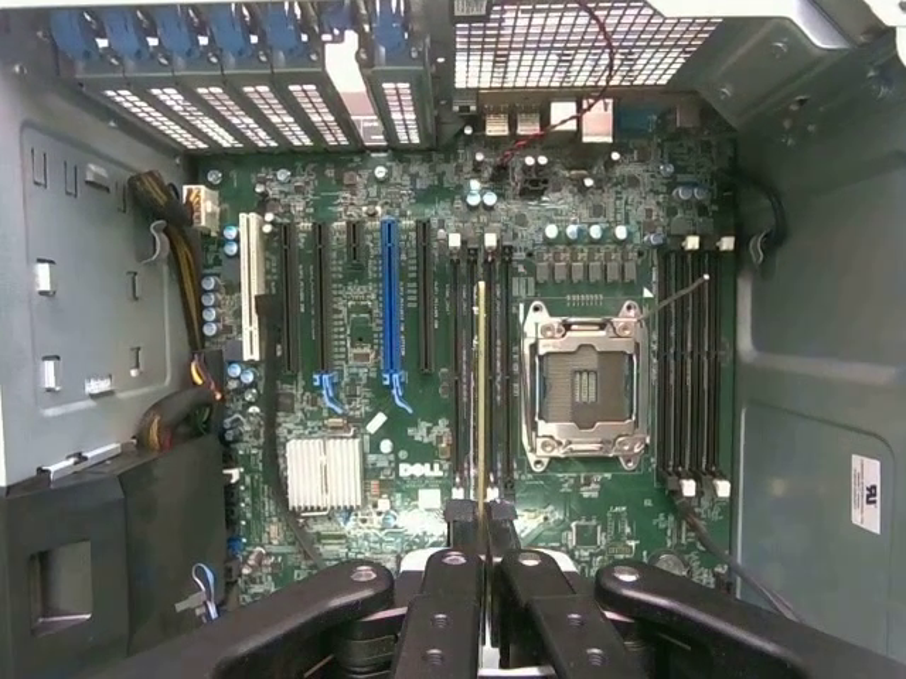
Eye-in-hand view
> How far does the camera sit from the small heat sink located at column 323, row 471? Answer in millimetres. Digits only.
338
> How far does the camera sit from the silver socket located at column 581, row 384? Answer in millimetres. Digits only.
337
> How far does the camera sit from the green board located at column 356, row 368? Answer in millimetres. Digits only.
340
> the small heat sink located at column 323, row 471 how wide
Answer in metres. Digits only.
0.045
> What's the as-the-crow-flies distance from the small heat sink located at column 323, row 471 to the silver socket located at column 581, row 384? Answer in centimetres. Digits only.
16.5
